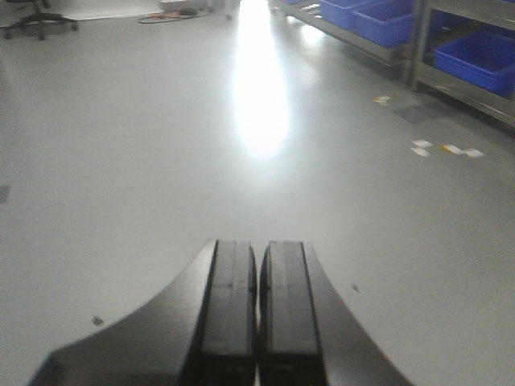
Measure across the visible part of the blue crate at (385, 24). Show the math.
Real size ~ 35.8 cm
Edge pixels: (356, 24), (413, 24)
Size in the image = 413 - 356 = 57 px
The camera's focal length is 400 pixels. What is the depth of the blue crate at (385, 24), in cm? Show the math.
Depth = focal length * real size / size in the image = 400 * 35.8 / 57 = 251.2 cm
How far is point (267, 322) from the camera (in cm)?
9.0
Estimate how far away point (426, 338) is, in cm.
110.8
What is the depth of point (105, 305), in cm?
122.4
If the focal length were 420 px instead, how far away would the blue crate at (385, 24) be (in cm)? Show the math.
Depth = focal length * real size / size in the image = 420 * 35.8 / 57 = 263.8 cm
